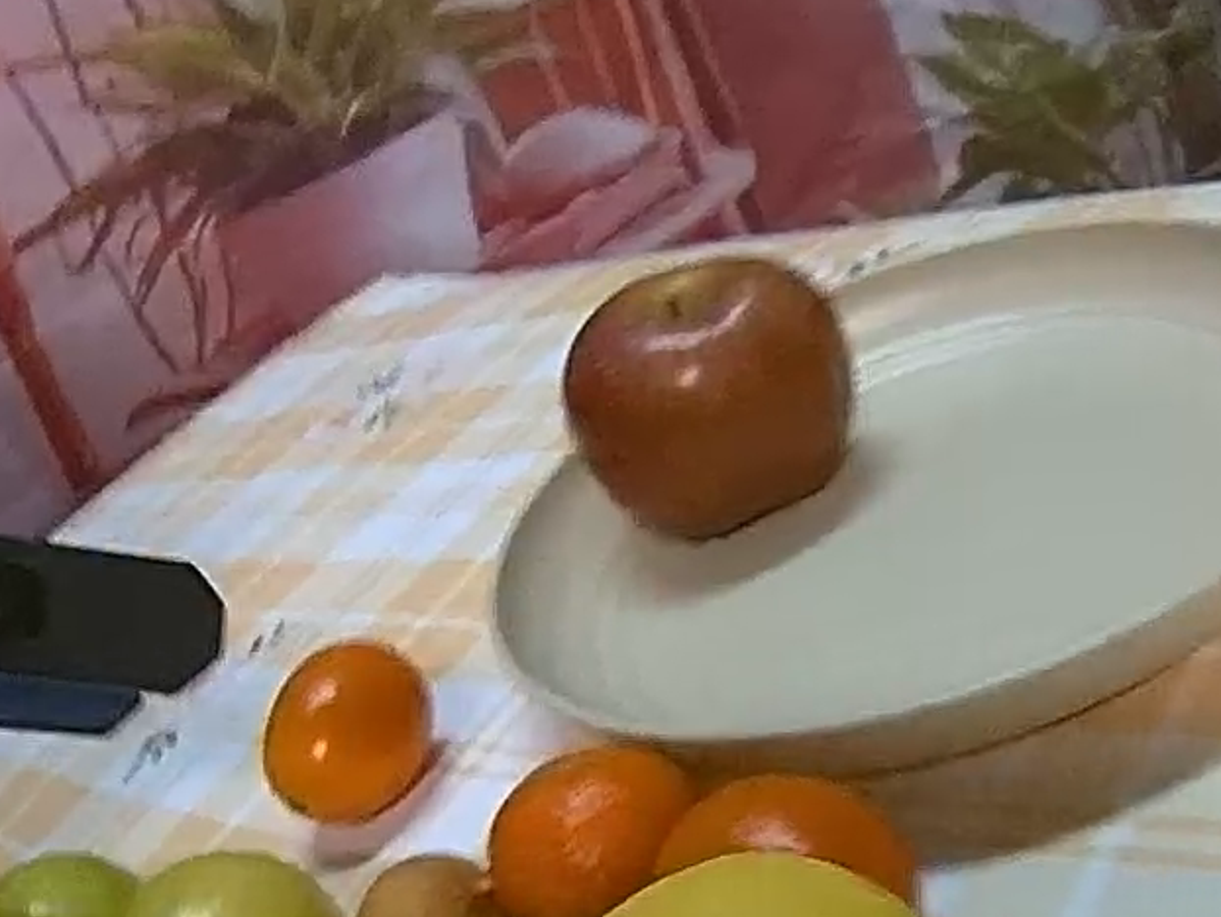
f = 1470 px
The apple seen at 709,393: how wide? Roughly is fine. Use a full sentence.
The estimated width of the apple seen at 709,393 is 6 cm.
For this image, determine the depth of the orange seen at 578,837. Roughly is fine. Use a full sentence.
Along the camera's viewing axis, the orange seen at 578,837 is 23 cm out.
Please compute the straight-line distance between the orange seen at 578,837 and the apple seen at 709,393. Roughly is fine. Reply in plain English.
Straight-line distance, the orange seen at 578,837 to the apple seen at 709,393: 12 cm.
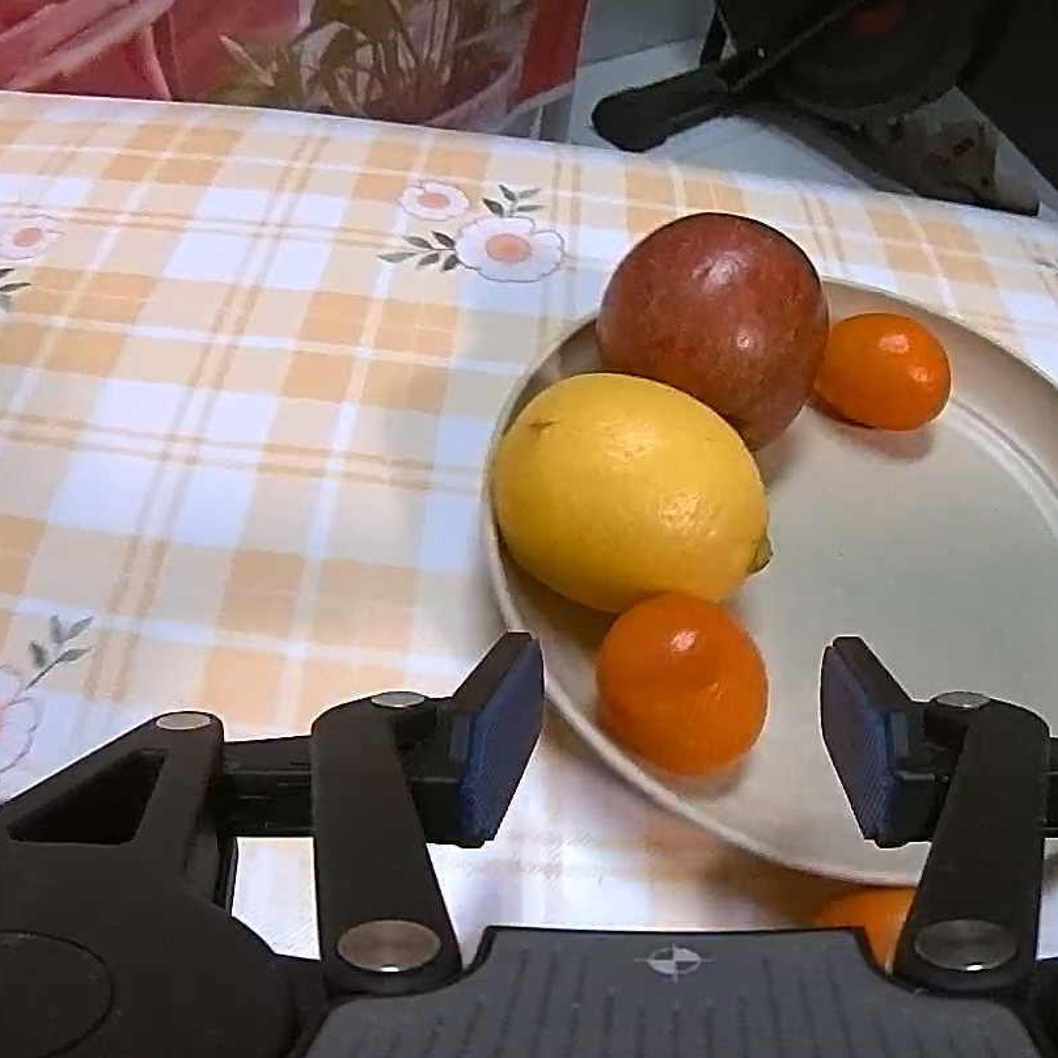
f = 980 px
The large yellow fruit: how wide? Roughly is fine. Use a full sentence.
The estimated width of the large yellow fruit is 6 cm.
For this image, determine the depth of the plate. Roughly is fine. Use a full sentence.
Along the camera's viewing axis, the plate is 28 cm out.
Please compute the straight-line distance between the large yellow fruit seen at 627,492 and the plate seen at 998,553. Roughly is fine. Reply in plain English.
Straight-line distance, the large yellow fruit seen at 627,492 to the plate seen at 998,553: 13 cm.
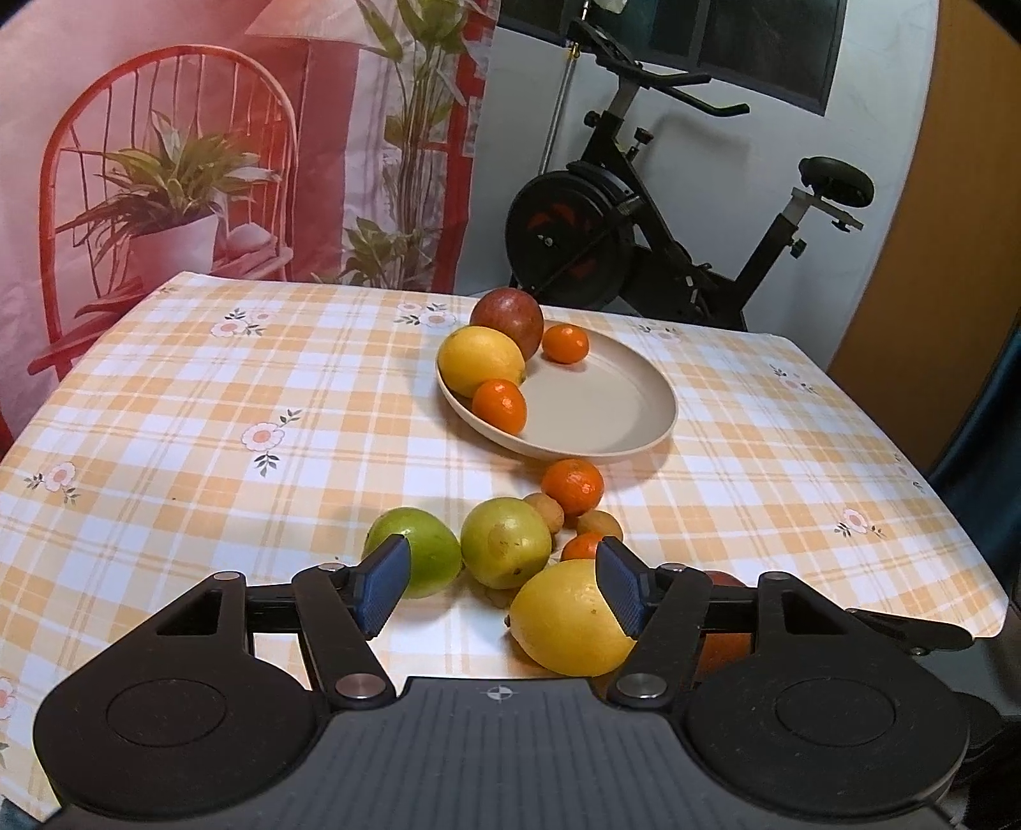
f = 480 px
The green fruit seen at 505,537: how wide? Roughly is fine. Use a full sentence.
The estimated width of the green fruit seen at 505,537 is 4 cm.
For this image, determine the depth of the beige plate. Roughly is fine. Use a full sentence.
Along the camera's viewing axis, the beige plate is 39 cm out.
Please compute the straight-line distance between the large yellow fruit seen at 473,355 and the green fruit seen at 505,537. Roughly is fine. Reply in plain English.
Straight-line distance, the large yellow fruit seen at 473,355 to the green fruit seen at 505,537: 15 cm.
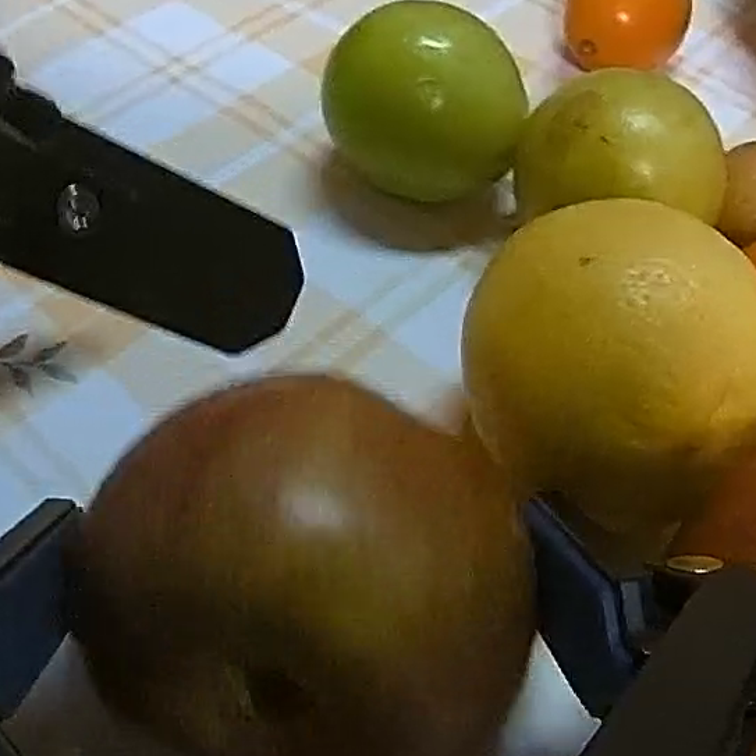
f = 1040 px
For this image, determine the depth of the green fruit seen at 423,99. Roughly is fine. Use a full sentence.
Along the camera's viewing axis, the green fruit seen at 423,99 is 22 cm out.
